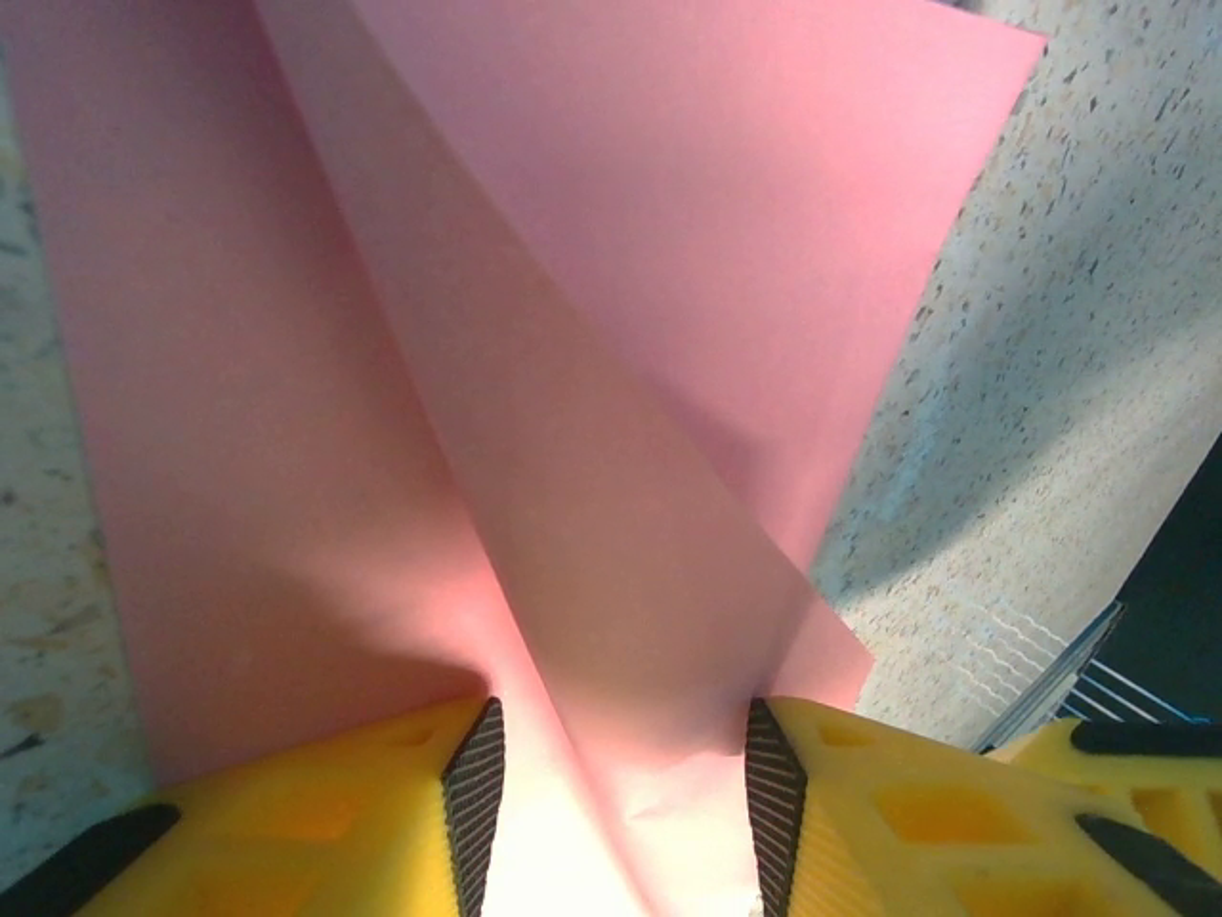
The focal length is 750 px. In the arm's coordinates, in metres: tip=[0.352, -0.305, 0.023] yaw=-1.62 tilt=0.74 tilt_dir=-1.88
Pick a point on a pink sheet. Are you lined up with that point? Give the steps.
Pink sheet: pixel (625, 230)
Where the gripper would land if it went straight down: (597, 706)
Offset right in the image ≈ 0.010 m
Offset up in the image ≈ 0.060 m
Image right, in the arm's axes = (cos(yaw), sin(yaw)) = (cos(-1.62), sin(-1.62)) = (-0.049, -0.999)
Image up, in the arm's axes = (-sin(yaw), cos(yaw)) = (0.999, -0.049)
Move = offset right × image right + offset up × image up = 0.010 × (-0.049, -0.999) + 0.060 × (0.999, -0.049) = (0.059, -0.013) m
Target = tip + move = (0.352, -0.305) + (0.059, -0.013) = (0.411, -0.318) m
Distance to move = √(0.059² + (-0.013)²) = 0.060 m
Lined up (within 0.02 m)? 0.060 ≥ 0.02, so no
